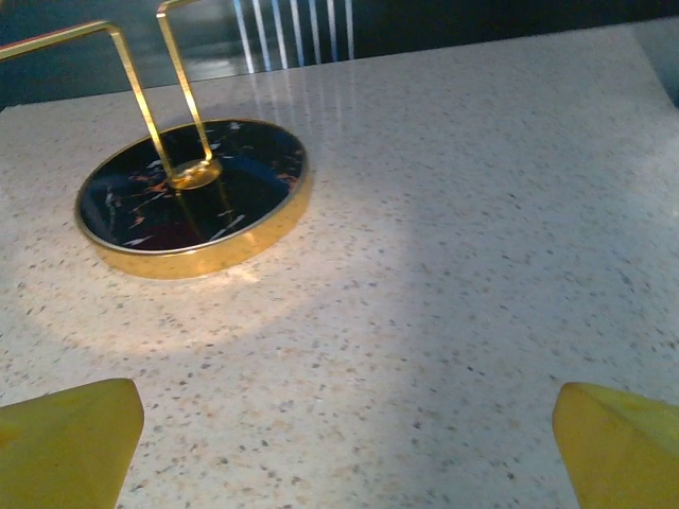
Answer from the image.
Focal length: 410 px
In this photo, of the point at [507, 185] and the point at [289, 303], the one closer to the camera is the point at [289, 303].
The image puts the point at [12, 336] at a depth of 218 mm.
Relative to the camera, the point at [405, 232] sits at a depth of 253 mm.
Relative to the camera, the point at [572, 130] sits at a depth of 321 mm.
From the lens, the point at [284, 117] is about 370 mm away.
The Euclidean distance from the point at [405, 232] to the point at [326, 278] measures 59 mm.
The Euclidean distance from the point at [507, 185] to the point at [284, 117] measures 202 mm.
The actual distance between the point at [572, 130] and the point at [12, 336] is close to 398 mm.
